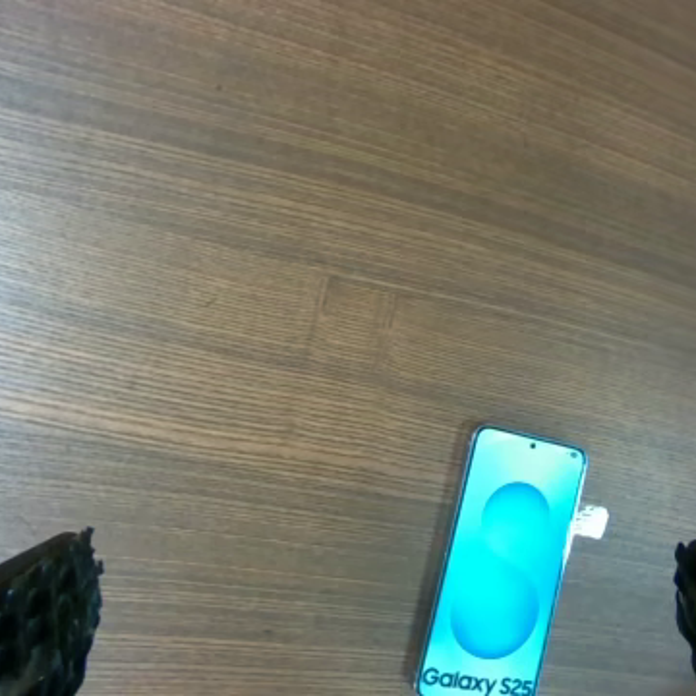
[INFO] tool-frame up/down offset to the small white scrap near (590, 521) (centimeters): 17.6 down
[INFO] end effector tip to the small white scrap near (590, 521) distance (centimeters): 29.6
